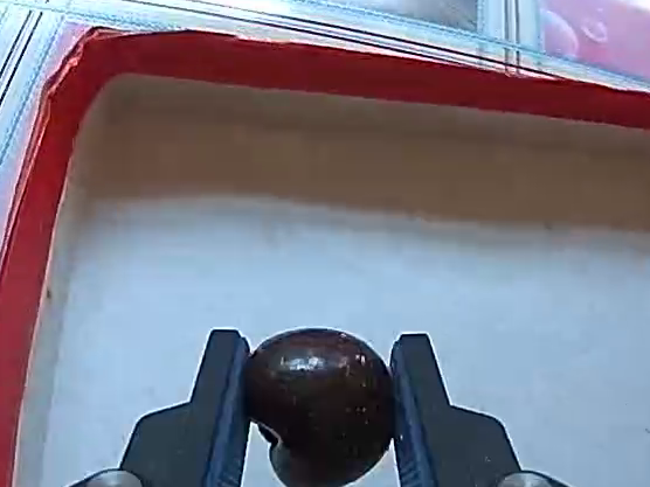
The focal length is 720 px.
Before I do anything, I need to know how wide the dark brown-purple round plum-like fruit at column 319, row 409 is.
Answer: 0.022 m
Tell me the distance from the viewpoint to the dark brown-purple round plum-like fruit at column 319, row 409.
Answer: 0.106 m
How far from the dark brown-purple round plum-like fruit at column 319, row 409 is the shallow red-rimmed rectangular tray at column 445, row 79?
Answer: 0.092 m
